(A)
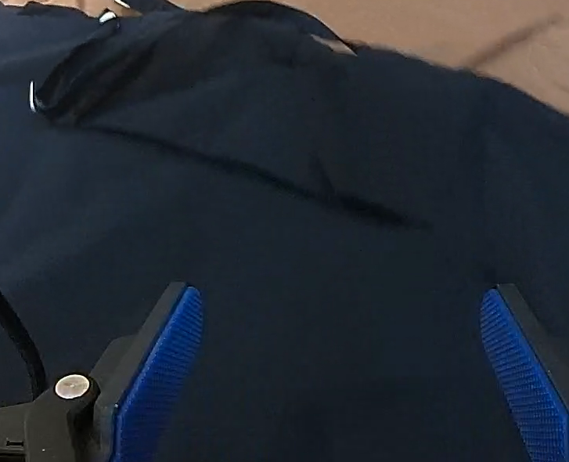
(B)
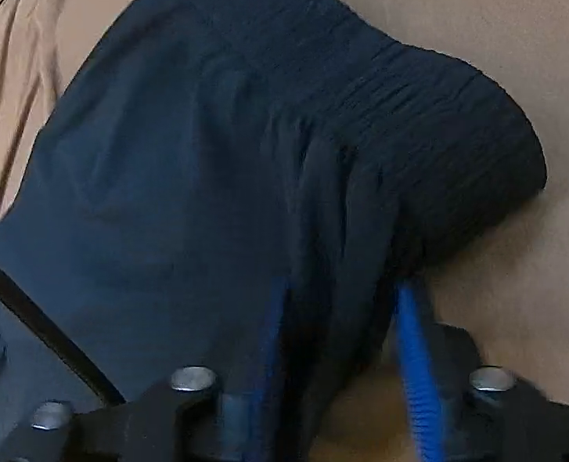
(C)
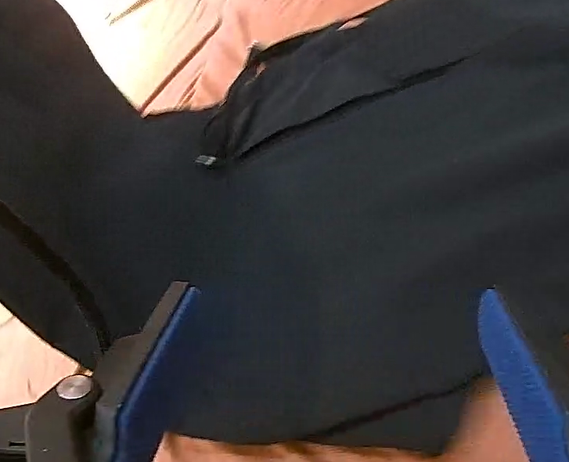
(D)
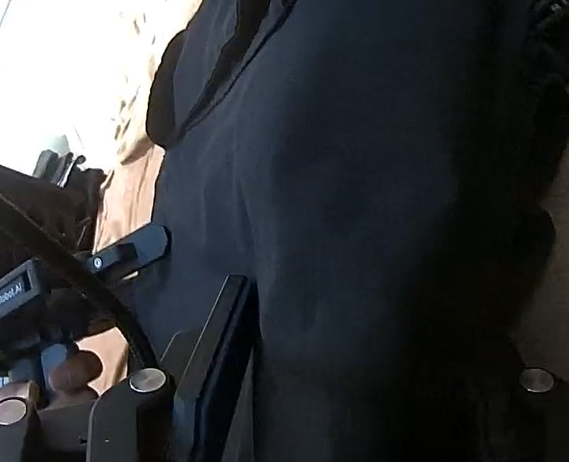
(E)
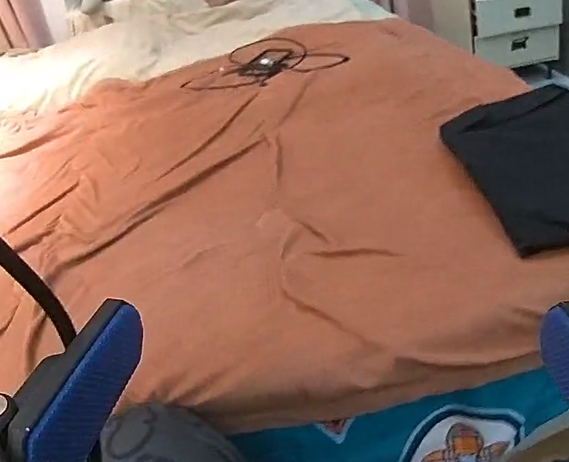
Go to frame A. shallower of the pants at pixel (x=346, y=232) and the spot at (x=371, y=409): spot at (x=371, y=409)
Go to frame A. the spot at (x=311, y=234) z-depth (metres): 0.216
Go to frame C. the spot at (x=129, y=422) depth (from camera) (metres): 0.070
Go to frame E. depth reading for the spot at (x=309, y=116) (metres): 0.790
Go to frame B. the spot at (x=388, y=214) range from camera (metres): 0.114
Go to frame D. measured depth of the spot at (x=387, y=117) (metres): 0.090
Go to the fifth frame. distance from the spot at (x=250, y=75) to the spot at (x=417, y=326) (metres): 0.724
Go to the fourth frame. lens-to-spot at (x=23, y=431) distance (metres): 0.071
